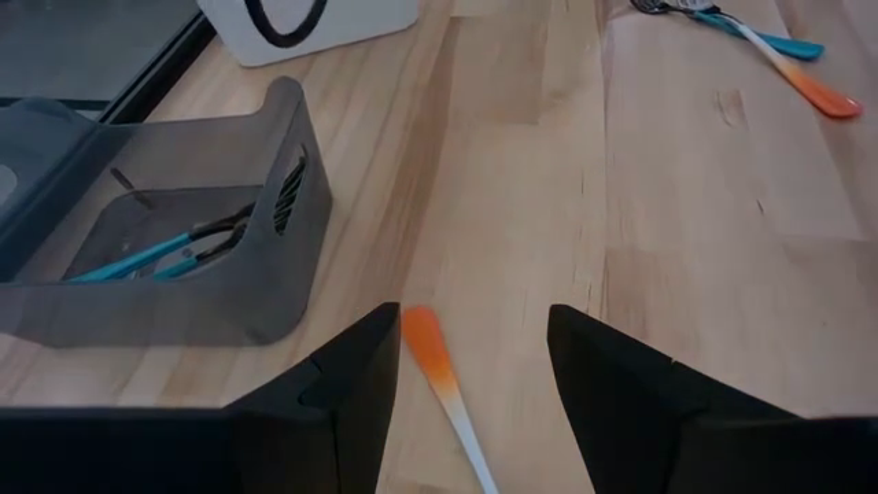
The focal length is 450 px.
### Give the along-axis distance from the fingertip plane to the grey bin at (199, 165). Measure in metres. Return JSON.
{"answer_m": 0.211}

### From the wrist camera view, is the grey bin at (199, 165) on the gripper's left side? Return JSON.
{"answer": true}

